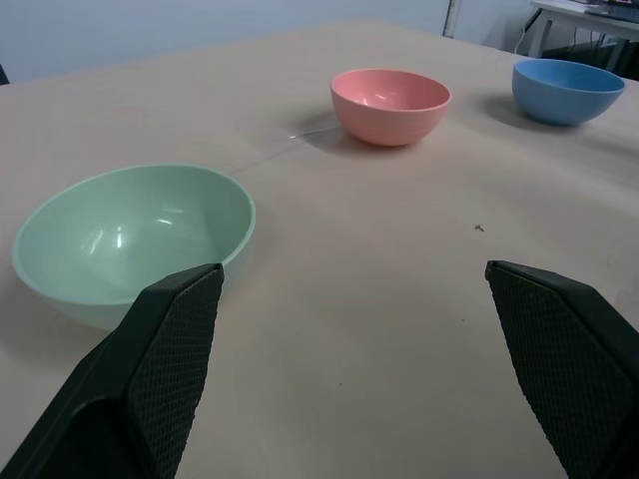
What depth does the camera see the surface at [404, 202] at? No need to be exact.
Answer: 34 centimetres.
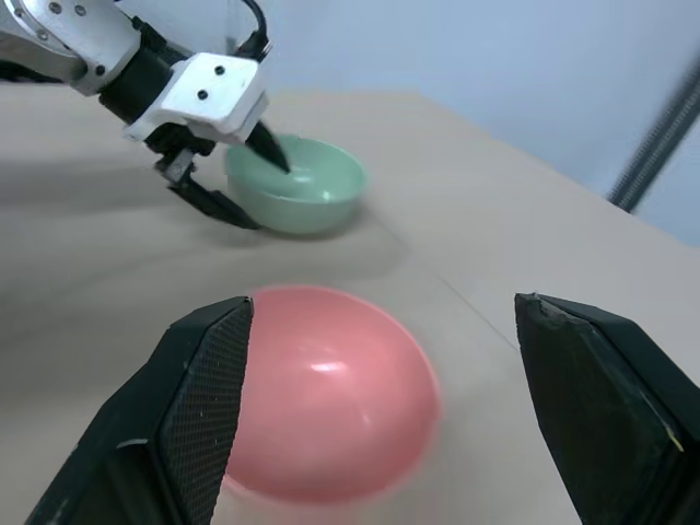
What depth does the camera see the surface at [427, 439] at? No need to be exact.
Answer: 21 centimetres.
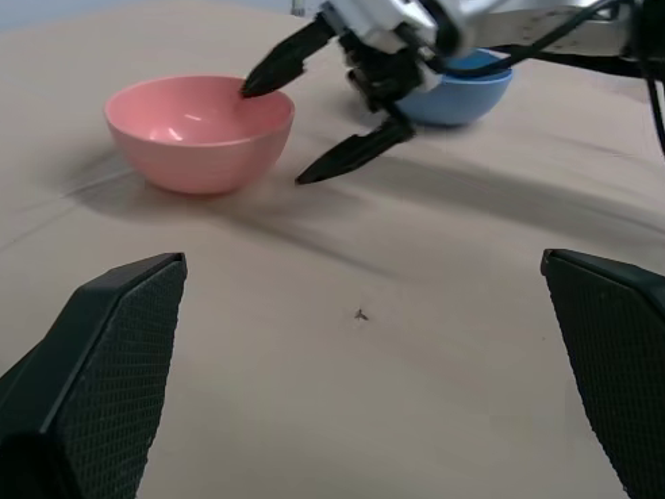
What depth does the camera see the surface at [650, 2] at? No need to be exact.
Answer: 30 centimetres.
